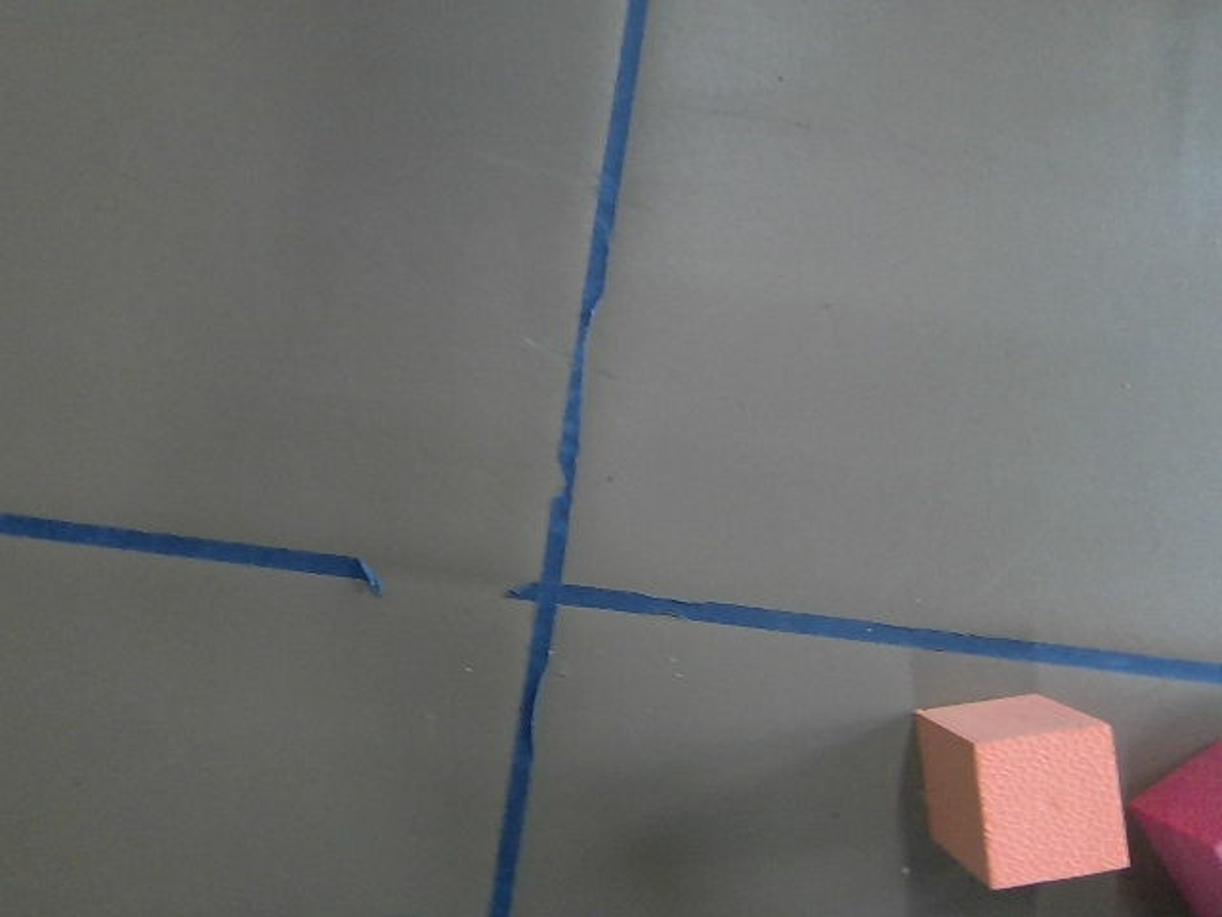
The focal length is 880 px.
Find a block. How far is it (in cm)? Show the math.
Position in the image: (1024, 807)
Edge pixels: (926, 803), (1117, 777)
Apparent size = sqrt((1117 - 926)^2 + (803 - 777)^2) = 193 px
Physical size: about 8.3 cm
Depth = focal length * physical size / apparent size = 880 * 8.3 / 193 = 37.8 cm
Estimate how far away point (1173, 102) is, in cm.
44.2
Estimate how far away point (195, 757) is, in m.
0.41
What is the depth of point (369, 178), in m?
0.42
